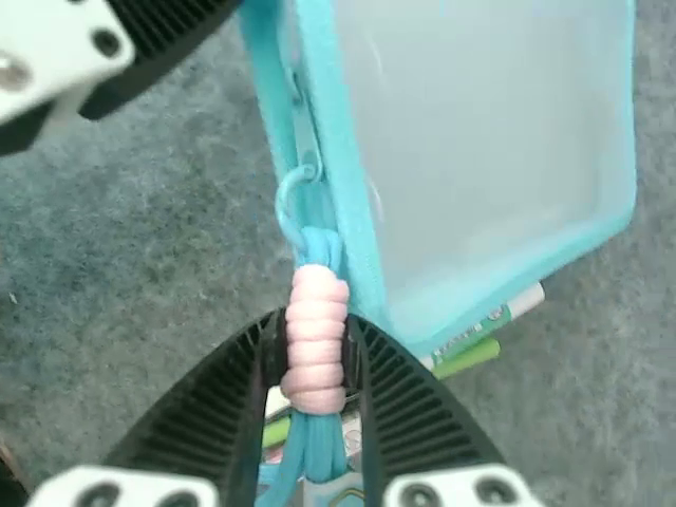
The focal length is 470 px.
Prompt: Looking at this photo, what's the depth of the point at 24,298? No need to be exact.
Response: 0.22 meters

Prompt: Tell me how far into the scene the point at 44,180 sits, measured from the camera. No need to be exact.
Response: 0.22 meters

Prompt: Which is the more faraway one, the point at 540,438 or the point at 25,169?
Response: the point at 540,438

